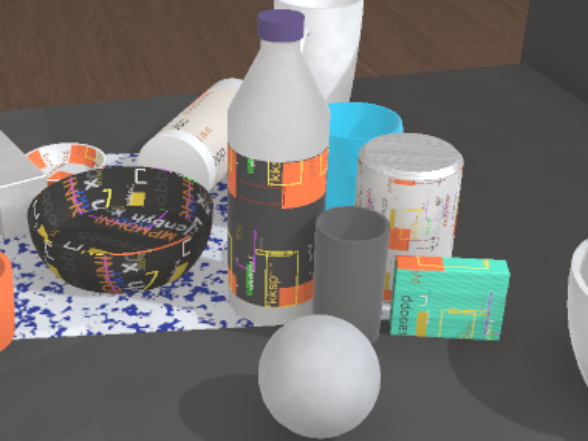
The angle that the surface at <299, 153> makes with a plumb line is 0 deg.
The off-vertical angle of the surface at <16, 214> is 0 deg.
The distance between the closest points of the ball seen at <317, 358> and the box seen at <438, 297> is 7.2 cm.
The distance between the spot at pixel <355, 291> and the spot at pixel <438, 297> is 6.4 cm.
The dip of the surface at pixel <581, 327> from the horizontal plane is 81 deg.
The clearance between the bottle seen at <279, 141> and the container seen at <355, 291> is 0.4 cm.
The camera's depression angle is 29 deg.
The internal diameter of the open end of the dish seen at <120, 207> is 14.2 cm.
